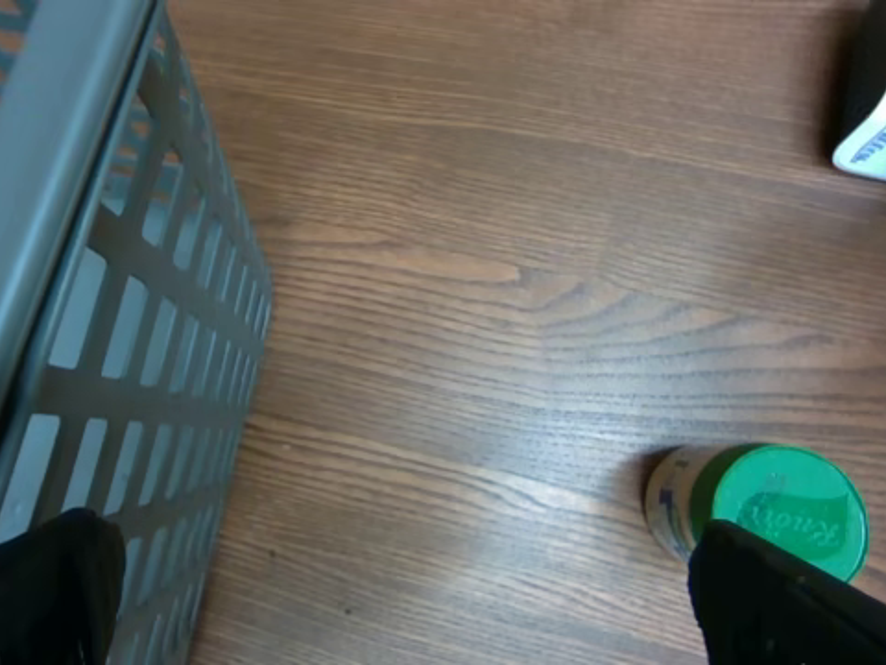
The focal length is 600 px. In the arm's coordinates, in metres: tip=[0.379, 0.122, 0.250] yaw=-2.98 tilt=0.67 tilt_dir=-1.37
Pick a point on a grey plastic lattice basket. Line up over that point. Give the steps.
Grey plastic lattice basket: at (37, 296)
Going straight down, the gripper lands at: (411, 487)
Gap right in the image: about -0.050 m
Gap up in the image: about 0.035 m
Image right, in the arm's axes = (cos(yaw), sin(yaw)) = (cos(-2.98), sin(-2.98)) = (-0.987, -0.161)
Image up, in the arm's axes = (-sin(yaw), cos(yaw)) = (0.161, -0.987)
Move = gap right * image right + gap up * image up = -0.050 * (-0.987, -0.161) + 0.035 * (0.161, -0.987) = (0.055, -0.026) m
New position = tip + move = (0.379, 0.122) + (0.055, -0.026) = (0.434, 0.096) m
Distance to move = sqrt(0.055^2 + (-0.026)^2) = 0.061 m
Already lined up (within 0.02 m)? 0.061 >= 0.02, so no
